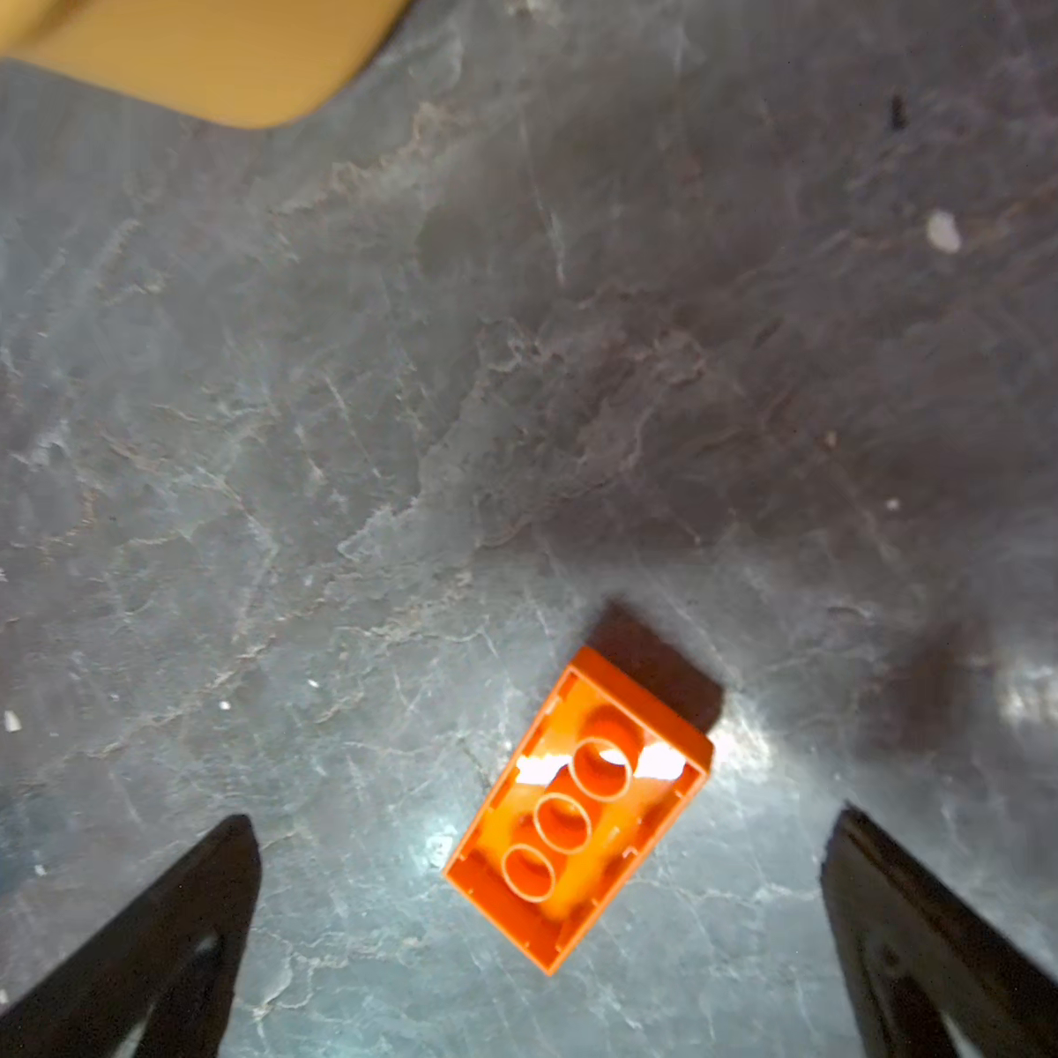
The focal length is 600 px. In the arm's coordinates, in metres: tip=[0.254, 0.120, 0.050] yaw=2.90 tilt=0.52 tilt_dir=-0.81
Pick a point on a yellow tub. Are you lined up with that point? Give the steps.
Yellow tub: at (242, 63)
Where the gripper would land: (588, 756)
Offset right in the image ≈ -0.057 m
Offset up in the image ≈ 0.118 m
Image right, in the arm's axes = (cos(yaw), sin(yaw)) = (cos(2.90), sin(2.90)) = (-0.971, 0.239)
Image up, in the arm's axes = (-sin(yaw), cos(yaw)) = (-0.239, -0.971)
Move = offset right × image right + offset up × image up = -0.057 × (-0.971, 0.239) + 0.118 × (-0.239, -0.971) = (0.027, -0.128) m
New position = tip + move = (0.254, 0.120) + (0.027, -0.128) = (0.281, -0.008) m
Distance to move = √(0.027² + (-0.128)²) = 0.131 m
Lined up (within 0.02 m)? 0.131 ≥ 0.02, so no
